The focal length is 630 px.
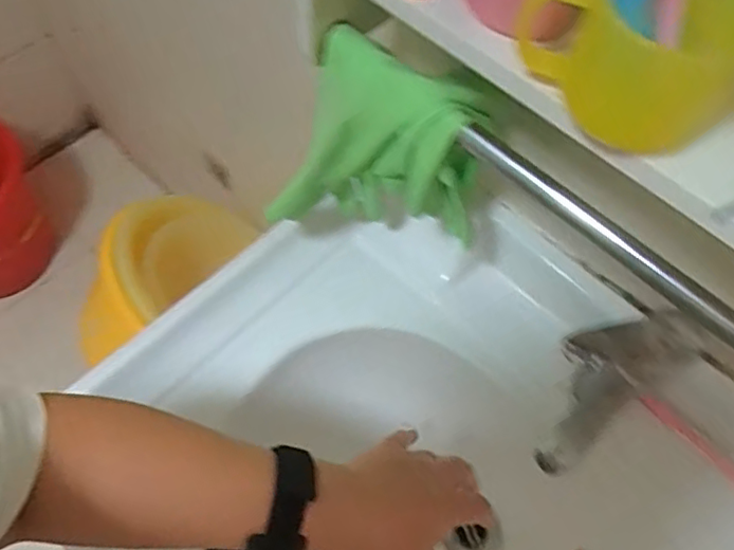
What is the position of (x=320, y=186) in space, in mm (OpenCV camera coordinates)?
(-39, -74, 525)

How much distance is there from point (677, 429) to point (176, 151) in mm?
1336

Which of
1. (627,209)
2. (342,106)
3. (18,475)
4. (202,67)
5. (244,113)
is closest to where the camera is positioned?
(18,475)

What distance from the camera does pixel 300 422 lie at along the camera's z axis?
0.59 meters

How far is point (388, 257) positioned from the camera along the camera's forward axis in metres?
0.64

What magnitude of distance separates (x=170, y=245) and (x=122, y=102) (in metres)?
0.48

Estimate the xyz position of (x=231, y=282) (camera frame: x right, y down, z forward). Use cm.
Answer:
(-13.1, 0.8, 60.3)

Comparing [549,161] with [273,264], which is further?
[273,264]

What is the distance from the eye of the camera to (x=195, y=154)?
157.0 centimetres

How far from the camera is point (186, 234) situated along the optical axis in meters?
1.08

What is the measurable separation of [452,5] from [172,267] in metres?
0.84

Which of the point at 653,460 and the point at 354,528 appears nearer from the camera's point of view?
the point at 354,528

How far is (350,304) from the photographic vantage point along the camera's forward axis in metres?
0.63

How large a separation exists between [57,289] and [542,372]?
119.3 centimetres

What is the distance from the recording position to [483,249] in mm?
623

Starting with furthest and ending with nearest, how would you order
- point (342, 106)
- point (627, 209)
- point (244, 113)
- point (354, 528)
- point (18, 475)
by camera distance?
point (244, 113), point (627, 209), point (342, 106), point (354, 528), point (18, 475)

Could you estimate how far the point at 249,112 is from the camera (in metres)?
1.43

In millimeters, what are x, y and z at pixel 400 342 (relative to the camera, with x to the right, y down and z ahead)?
(34, 68, 639)

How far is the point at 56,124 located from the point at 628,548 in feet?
4.77

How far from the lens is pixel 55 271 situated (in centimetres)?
145.0

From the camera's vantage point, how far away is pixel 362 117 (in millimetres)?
462

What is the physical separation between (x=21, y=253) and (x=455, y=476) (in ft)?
4.13

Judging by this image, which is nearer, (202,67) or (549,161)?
(549,161)
